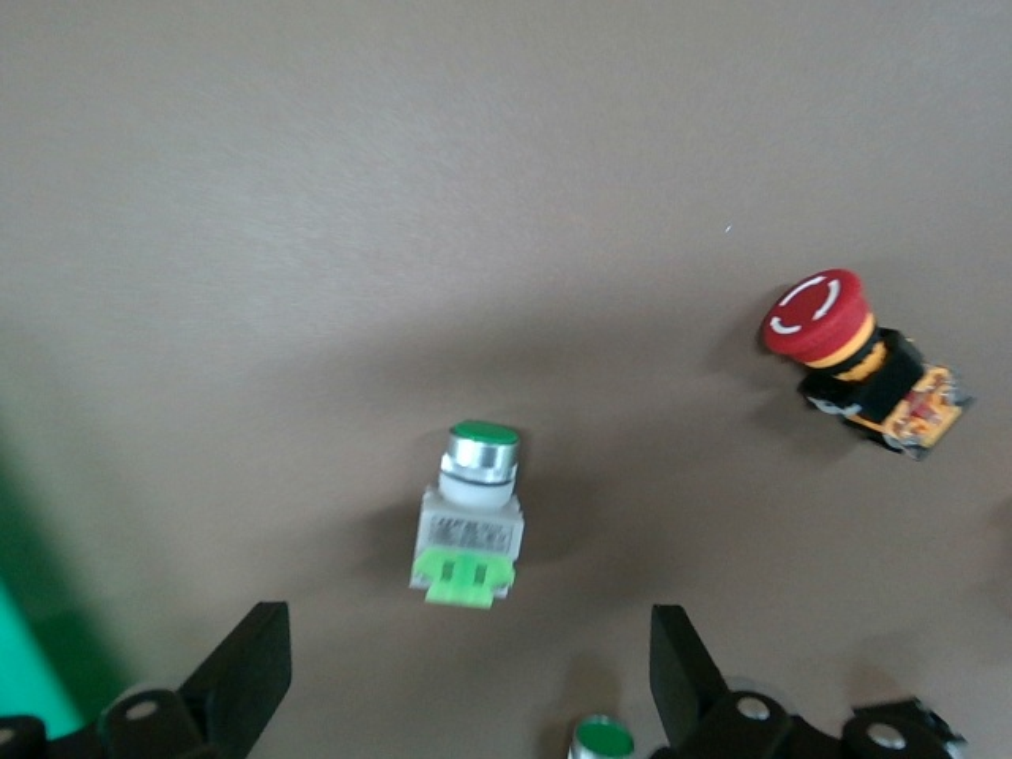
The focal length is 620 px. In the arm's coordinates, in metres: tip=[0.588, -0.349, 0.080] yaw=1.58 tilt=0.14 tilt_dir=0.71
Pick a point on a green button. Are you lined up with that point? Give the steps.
Green button: pixel (470, 514)
Going straight down, the gripper lands at: (467, 525)
Error right in the picture: about 0.001 m
Error up in the picture: about 0.004 m
Picture right, in the arm's axes = (cos(yaw), sin(yaw)) = (cos(1.58), sin(1.58)) = (-0.009, 1.000)
Picture up, in the arm's axes = (-sin(yaw), cos(yaw)) = (-1.000, -0.009)
Move = error right * picture right + error up * picture up = 0.001 * (-0.009, 1.000) + 0.004 * (-1.000, -0.009) = (-0.004, 0.001) m
Target = tip + move = (0.588, -0.349) + (-0.004, 0.001) = (0.584, -0.348) m
Distance to move = sqrt((-0.004)^2 + 0.001^2) = 0.004 m
Lined up (within 0.02 m)? 0.004 < 0.02, so yes
